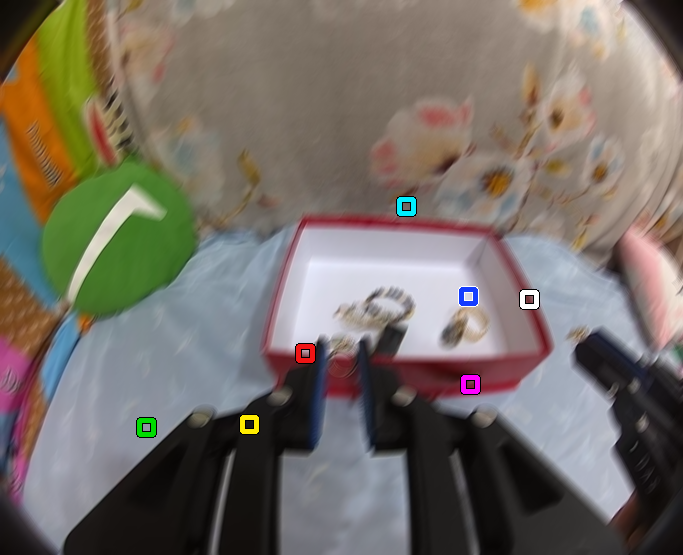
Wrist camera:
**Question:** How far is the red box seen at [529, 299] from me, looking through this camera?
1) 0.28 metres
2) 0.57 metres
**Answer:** 1

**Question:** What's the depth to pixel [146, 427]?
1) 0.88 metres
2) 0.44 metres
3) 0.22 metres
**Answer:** 3

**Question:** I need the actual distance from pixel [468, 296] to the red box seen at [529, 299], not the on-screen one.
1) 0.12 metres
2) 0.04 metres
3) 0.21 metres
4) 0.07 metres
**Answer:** 1

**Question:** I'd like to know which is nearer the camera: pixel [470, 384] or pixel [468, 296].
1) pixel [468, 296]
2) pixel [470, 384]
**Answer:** 2

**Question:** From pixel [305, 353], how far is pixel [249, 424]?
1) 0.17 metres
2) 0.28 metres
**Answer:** 1

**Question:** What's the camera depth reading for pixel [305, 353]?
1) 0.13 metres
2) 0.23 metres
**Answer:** 2

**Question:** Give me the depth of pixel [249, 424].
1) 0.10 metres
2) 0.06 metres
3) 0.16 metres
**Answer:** 2

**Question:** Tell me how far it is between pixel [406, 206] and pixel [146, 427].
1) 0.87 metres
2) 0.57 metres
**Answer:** 2

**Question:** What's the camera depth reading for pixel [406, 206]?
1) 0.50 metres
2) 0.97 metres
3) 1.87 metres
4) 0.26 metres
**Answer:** 1

